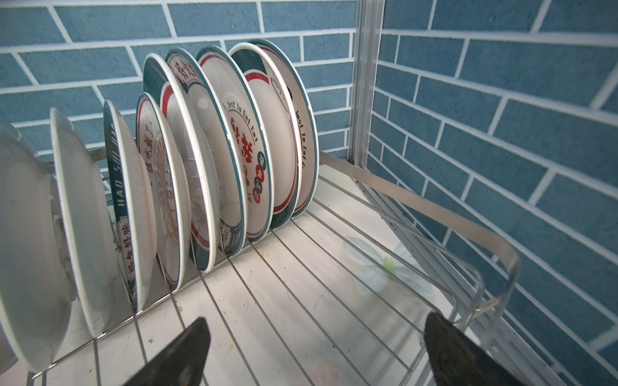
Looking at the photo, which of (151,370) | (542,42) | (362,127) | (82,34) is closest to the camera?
(151,370)

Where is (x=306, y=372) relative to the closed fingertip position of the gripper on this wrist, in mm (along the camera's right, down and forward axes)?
(-6, 88, 94)

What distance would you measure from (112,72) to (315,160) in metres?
0.33

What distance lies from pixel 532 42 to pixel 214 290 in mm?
387

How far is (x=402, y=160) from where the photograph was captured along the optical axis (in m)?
0.39

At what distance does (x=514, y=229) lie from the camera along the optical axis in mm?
234

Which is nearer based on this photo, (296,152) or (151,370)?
(151,370)

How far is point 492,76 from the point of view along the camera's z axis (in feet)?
0.75

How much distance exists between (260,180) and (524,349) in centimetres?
33.0

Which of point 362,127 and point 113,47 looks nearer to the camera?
point 113,47

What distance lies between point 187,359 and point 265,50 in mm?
239

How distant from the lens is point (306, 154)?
23.4cm

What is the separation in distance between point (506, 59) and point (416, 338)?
0.885 ft

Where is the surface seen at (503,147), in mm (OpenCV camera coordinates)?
(201, -55, 231)

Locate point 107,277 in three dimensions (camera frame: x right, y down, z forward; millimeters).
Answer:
(-150, 51, 158)

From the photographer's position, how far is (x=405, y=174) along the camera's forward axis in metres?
0.39

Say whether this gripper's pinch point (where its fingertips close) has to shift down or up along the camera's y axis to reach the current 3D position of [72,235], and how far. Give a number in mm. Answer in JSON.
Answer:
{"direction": "up", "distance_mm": 32}

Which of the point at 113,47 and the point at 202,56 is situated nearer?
the point at 202,56

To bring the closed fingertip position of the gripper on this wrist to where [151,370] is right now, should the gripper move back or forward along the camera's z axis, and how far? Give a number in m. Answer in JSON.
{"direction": "back", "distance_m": 0.026}

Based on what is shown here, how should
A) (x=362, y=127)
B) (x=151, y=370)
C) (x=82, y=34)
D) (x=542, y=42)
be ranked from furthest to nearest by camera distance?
(x=362, y=127), (x=82, y=34), (x=542, y=42), (x=151, y=370)

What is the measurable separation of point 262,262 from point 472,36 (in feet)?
1.13

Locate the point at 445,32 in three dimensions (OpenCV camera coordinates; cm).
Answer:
(16.2, -19.7, 26.9)

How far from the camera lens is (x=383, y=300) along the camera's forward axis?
0.23 m

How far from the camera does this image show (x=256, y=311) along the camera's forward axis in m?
0.23

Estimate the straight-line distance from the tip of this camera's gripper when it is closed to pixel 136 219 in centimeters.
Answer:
14.6

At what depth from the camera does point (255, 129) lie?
21.0 cm

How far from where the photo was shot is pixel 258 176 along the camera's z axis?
0.23 meters
